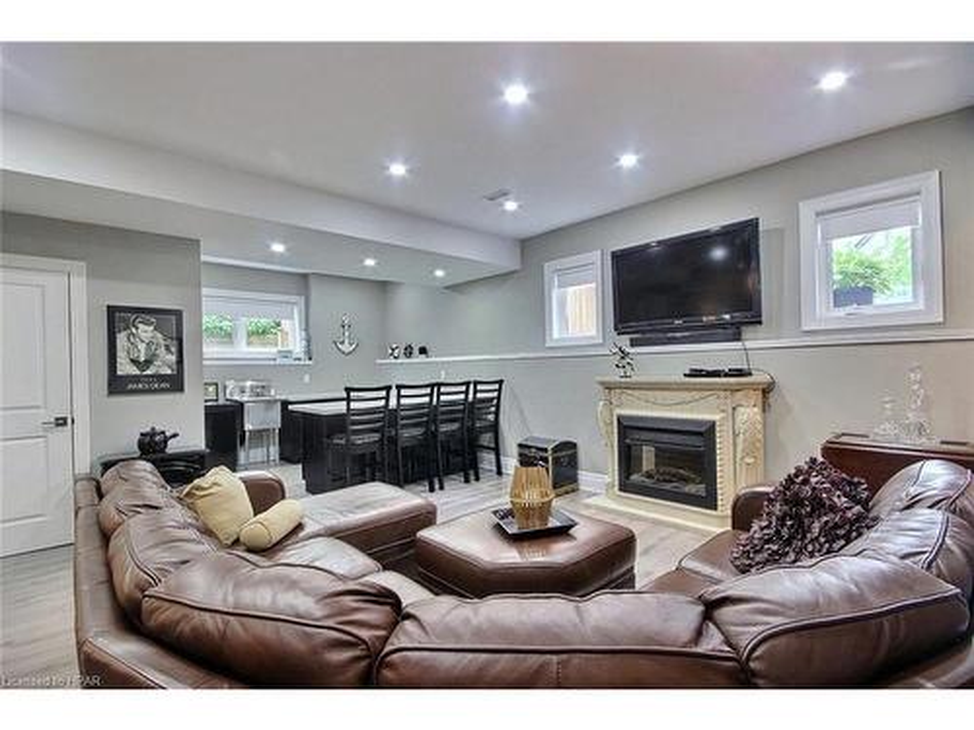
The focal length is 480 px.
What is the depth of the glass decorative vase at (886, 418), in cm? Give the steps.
Edge pixels: (892, 396), (877, 440)
True size ≈ 30.1 cm
Size in the image = sqrt((892 - 877)^2 + (440 - 396)^2) = 46 px
Distance from the camera = focal length * true size / size in the image = 480 * 30.1 / 46 = 314.1 cm
